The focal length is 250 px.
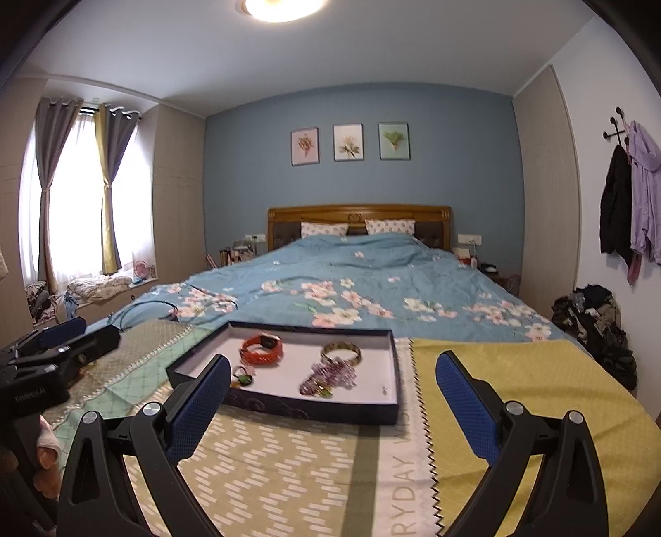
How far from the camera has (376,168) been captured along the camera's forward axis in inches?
88.22

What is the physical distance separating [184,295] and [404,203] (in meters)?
2.03

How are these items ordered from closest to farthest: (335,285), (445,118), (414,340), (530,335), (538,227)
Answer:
(414,340), (530,335), (335,285), (538,227), (445,118)

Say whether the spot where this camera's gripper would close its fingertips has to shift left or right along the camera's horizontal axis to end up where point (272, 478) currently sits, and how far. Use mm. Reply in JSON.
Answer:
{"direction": "left", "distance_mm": 53}

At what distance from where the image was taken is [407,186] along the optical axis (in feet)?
7.27

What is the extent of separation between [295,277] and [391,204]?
1.54 meters

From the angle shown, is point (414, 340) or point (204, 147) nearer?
point (414, 340)

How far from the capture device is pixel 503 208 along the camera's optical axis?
2027 mm

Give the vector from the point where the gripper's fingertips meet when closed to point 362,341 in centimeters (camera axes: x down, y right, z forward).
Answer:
(5.5, 4.9, 28.0)

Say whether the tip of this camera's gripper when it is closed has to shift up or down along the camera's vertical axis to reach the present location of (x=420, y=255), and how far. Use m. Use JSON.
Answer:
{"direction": "up", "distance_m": 0.270}

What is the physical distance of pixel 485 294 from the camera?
947mm

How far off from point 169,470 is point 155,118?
3057 millimetres

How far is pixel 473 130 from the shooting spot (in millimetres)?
1897

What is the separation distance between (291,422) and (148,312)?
2.847 ft

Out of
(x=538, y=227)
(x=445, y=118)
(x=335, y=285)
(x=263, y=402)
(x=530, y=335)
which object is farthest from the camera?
(x=445, y=118)

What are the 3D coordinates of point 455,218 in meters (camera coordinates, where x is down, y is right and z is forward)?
(-0.653, 1.186, 2.182)

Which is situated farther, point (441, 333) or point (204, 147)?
point (204, 147)

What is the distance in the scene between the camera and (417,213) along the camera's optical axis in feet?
7.13

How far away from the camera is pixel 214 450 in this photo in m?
0.19

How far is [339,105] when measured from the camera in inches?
84.20

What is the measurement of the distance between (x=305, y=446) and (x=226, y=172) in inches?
120.14

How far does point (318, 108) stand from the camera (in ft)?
7.18

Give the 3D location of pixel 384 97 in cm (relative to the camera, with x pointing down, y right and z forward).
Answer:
(-191.3, 53.4, 201.8)

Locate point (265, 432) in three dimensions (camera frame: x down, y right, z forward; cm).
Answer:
(15.4, -7.0, 22.8)

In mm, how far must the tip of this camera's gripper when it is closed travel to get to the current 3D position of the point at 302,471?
141

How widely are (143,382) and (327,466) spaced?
0.29 meters

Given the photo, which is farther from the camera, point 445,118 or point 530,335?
point 445,118
